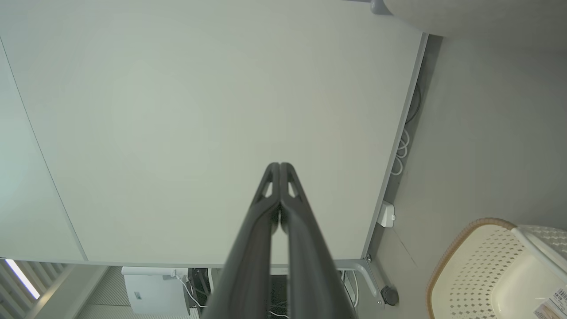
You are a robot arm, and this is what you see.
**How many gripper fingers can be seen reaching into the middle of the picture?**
There are two gripper fingers.

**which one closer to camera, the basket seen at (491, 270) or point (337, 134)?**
the basket seen at (491, 270)

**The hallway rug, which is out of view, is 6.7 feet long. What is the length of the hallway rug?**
The hallway rug is 6.7 feet long.

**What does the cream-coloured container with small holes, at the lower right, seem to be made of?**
Probably plastic

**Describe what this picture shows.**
A dark two-fingered gripper is in front of a large plain white panel, with cables along its edges, a grey surface to the right and a cream container with holes at the lower right.

